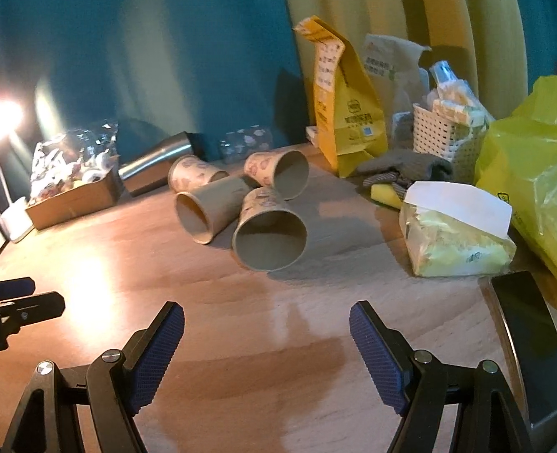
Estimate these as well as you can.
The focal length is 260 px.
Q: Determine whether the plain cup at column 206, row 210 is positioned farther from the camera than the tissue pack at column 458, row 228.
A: yes
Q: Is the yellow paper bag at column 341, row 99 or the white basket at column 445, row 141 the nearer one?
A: white basket
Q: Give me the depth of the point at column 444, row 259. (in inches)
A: 8.1
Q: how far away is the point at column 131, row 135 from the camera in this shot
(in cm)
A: 49.5
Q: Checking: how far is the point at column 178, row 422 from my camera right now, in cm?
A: 14.6
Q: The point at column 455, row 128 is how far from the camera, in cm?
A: 26.9
